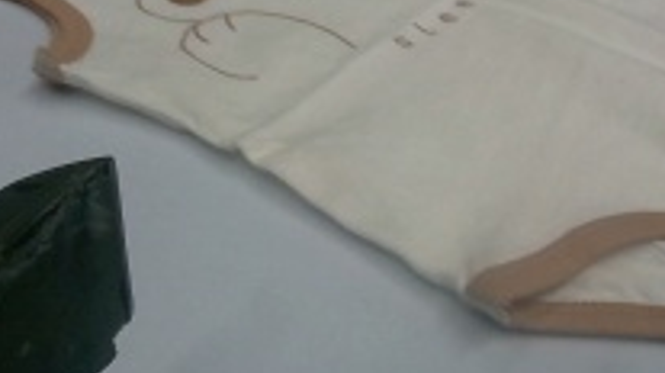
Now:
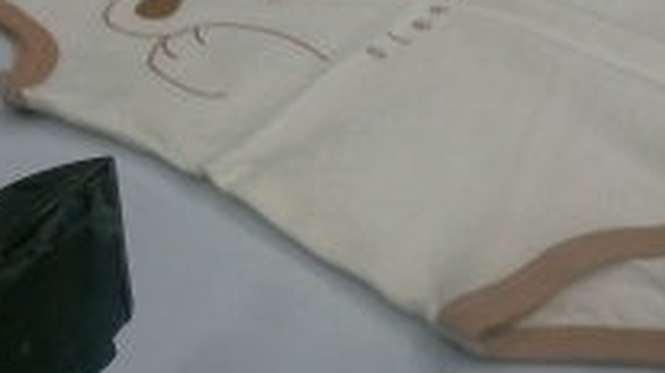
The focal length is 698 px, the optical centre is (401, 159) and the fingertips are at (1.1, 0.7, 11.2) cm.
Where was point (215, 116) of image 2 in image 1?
[247, 96]
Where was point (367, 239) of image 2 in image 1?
[397, 215]
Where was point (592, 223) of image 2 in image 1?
[617, 206]
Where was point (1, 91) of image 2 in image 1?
[38, 67]
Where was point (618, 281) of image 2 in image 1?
[642, 260]
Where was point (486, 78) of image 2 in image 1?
[512, 69]
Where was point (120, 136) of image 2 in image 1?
[154, 113]
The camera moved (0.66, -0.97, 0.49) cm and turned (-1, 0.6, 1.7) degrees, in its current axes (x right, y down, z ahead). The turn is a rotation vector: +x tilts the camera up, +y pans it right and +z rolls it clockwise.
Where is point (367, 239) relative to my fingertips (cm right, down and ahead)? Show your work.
Match in image 1: (397, 215)
Lens distortion: small
With the camera's turn undone = (397, 215) rotated by (1, -0.6, -1.7) degrees = (391, 203)
Shift in y = 203 - 239 = -36 px
Pixels from centre = 203 - 159 = 44 px
Depth = (focal length * move down - pixels from centre * move ahead) / shift = (698 * (-0.97) - 44 * 0.49) / (-36) = (-677.06 - 21.56) / (-36) = -698.62 / (-36) = 19.4 cm
Right of the camera = (x - centre x) * depth / focal length = (367 - 401) * 19.4 / 698 = -0.9 cm
Down from the camera = (y - centre y) * depth / focal length = (239 - 159) * 19.4 / 698 = 2.2 cm
From the fingertips = (right, down, depth) - fingertips = (-0.9, 2.2, 19.4) - (1.1, 0.7, 11.2) = (-2.0, 1.5, 8.2) cm
Between the fingers? no
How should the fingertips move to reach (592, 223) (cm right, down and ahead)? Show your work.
Match in image 1: (617, 206)
Lens distortion: small
With the camera's turn undone = (617, 206) rotated by (1, -0.6, -1.7) degrees = (610, 187)
Shift in y = 187 - 223 = -36 px
Pixels from centre = 187 - 159 = 28 px
Depth = (focal length * move down - pixels from centre * move ahead) / shift = (698 * (-0.97) - 28 * 0.49) / (-36) = (-677.06 - 13.72) / (-36) = -690.78 / (-36) = 19.2 cm
Right of the camera = (x - centre x) * depth / focal length = (592 - 401) * 19.2 / 698 = 5.3 cm
Down from the camera = (y - centre y) * depth / focal length = (223 - 159) * 19.2 / 698 = 1.8 cm
From the fingertips = (right, down, depth) - fingertips = (5.3, 1.8, 19.2) - (1.1, 0.7, 11.2) = (4.2, 1.1, 8.0) cm
Between the fingers? no
